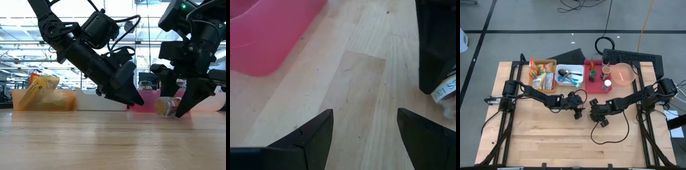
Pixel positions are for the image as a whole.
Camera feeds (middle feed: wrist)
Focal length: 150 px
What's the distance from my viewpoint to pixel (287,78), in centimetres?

15.5 centimetres.

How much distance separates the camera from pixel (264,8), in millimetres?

111 millimetres.

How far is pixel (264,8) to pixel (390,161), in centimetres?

14.6 centimetres.

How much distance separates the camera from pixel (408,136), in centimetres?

8.8 centimetres.

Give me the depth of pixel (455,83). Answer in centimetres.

11.1 centimetres.

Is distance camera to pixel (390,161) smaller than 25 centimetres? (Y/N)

Y.

